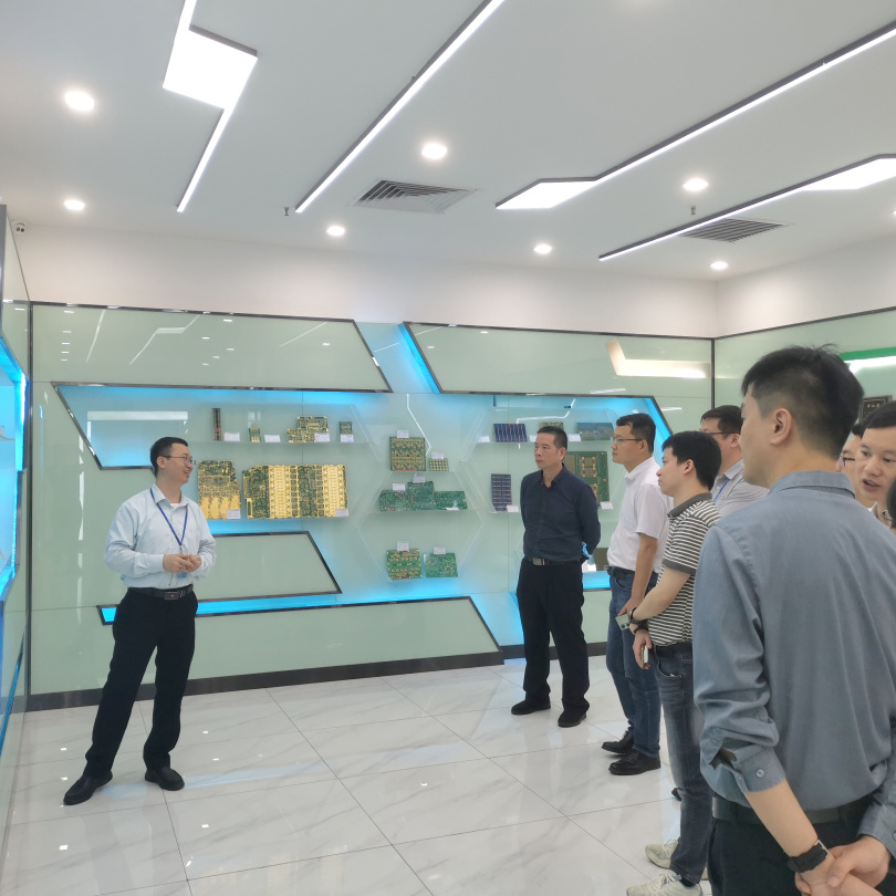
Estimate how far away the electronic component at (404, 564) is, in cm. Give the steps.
Endpoints: (386, 564), (421, 564)
Physical size ≈ 24.8 cm
Size in the image = 421 - 386 = 35 px
Focal length ≈ 930 px
Distance = focal length * physical size / size in the image = 930 * 24.8 / 35 = 659.0 cm
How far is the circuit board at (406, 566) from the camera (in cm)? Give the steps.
Endpoints: (386, 564), (421, 564)
Physical size ≈ 24.7 cm
Size in the image = 421 - 386 = 35 px
Distance = focal length * physical size / size in the image = 930 * 24.7 / 35 = 656.3 cm
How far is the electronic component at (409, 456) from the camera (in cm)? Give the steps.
Endpoints: (389, 454), (426, 454)
Physical size ≈ 26.1 cm
Size in the image = 426 - 389 = 37 px
Distance = focal length * physical size / size in the image = 930 * 26.1 / 37 = 656.0 cm
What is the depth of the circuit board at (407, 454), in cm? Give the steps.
Endpoints: (389, 454), (426, 454)
Physical size ≈ 26.3 cm
Size in the image = 426 - 389 = 37 px
Distance = focal length * physical size / size in the image = 930 * 26.3 / 37 = 661.1 cm
